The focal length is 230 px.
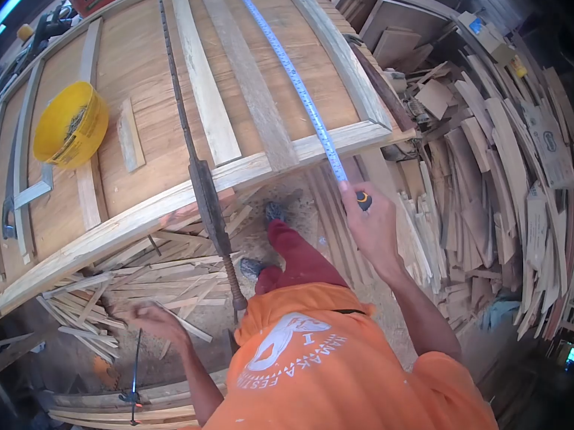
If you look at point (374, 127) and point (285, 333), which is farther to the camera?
point (374, 127)

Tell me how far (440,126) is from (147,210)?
1883mm

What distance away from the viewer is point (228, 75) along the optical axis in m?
0.407

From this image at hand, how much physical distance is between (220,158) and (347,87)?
0.312 metres

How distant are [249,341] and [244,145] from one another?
0.378 meters

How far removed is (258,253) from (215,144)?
1.156 metres

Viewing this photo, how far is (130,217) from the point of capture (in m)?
0.324

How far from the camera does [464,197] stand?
1217 mm

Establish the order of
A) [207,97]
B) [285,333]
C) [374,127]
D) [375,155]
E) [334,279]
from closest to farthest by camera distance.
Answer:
[285,333] → [207,97] → [374,127] → [334,279] → [375,155]

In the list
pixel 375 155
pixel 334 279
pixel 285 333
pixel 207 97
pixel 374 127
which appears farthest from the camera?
pixel 375 155

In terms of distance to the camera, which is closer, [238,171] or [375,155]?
[238,171]

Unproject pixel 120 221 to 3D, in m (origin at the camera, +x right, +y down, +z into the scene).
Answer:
(-0.288, 0.007, 0.322)

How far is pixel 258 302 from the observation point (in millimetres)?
508

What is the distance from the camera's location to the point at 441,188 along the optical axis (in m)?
1.495

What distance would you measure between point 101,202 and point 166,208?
0.559ft

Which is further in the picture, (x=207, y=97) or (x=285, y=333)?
(x=207, y=97)

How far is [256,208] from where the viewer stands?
1486 mm

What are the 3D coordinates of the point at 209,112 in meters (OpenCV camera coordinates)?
(-0.135, -0.183, 0.360)

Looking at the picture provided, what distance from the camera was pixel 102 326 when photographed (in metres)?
1.193

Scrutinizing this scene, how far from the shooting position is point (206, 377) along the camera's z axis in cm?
40.1

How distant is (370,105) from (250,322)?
528 mm

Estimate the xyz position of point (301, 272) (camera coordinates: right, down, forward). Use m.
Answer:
(0.043, 0.169, 0.656)

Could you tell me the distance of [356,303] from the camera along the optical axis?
47.2 cm
